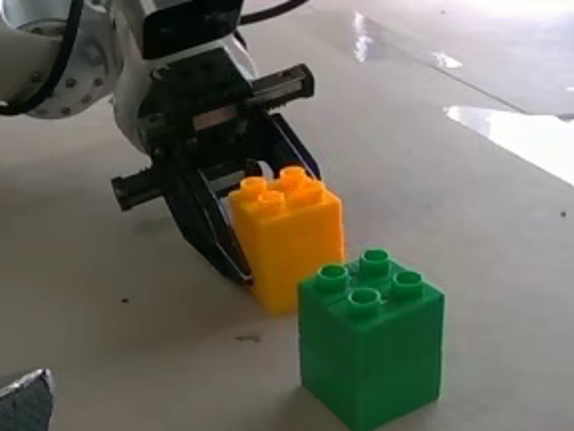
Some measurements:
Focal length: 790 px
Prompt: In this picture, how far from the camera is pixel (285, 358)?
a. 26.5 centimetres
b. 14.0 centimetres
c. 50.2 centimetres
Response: a

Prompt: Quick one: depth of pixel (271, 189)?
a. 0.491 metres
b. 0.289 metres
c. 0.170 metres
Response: b

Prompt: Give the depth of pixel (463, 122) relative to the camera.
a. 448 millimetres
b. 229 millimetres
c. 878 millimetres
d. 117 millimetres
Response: a

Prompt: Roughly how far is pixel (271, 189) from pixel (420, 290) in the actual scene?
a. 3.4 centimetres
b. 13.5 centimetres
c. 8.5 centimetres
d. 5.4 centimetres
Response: c

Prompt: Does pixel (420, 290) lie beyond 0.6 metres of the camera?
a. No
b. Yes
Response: a

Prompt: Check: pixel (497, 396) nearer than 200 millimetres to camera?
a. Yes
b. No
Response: b

